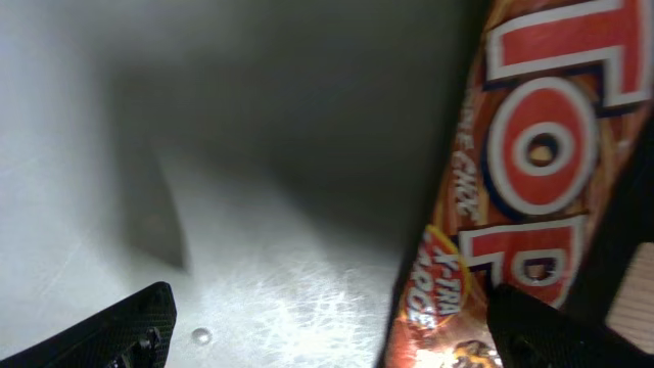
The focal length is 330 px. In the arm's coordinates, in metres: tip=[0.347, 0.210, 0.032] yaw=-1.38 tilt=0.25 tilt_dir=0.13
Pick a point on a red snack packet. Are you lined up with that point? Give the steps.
Red snack packet: pixel (555, 112)
Where the gripper would land: (325, 279)
Gap right in the image ≈ 0.052 m
Gap up in the image ≈ 0.054 m
Image right, in the arm's axes = (cos(yaw), sin(yaw)) = (cos(-1.38), sin(-1.38)) = (0.190, -0.982)
Image up, in the arm's axes = (-sin(yaw), cos(yaw)) = (0.982, 0.190)
Move = gap right × image right + gap up × image up = 0.052 × (0.190, -0.982) + 0.054 × (0.982, 0.190) = (0.063, -0.041) m
New position = tip + move = (0.347, 0.210) + (0.063, -0.041) = (0.410, 0.169) m
Length of the move = √(0.063² + (-0.041)²) = 0.075 m
Lined up (within 0.02 m)? 0.075 ≥ 0.02, so no
